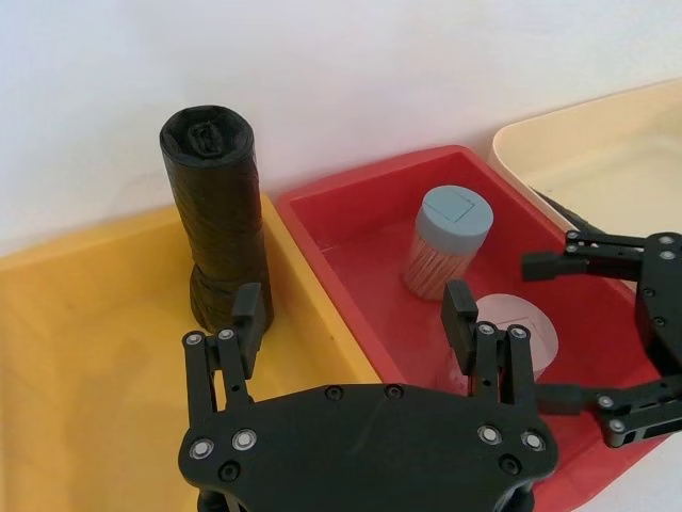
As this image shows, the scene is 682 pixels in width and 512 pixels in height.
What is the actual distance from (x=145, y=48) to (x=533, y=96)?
33.7 cm

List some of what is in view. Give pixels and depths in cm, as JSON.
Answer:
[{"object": "garbage bag", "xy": [214, 208], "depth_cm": 19.6}]

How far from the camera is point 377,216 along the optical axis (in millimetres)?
368

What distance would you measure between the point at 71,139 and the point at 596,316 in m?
0.346

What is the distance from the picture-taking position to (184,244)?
29.4 centimetres

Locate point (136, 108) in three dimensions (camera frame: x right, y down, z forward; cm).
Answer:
(-11.1, -8.1, 22.8)

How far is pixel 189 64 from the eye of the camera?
0.224m

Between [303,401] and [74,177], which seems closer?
[303,401]

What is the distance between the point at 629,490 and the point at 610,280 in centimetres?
13.5

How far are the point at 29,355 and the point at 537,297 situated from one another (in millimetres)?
356

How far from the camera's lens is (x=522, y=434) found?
0.104 meters

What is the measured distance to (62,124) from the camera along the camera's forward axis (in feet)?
0.711

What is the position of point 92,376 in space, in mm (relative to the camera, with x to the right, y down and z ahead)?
(-164, 79, 275)

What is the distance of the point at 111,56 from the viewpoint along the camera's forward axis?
203mm

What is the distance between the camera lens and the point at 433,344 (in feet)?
1.041

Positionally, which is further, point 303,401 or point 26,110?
point 26,110

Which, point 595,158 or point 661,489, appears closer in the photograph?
point 661,489

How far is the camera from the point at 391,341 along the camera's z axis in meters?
0.317
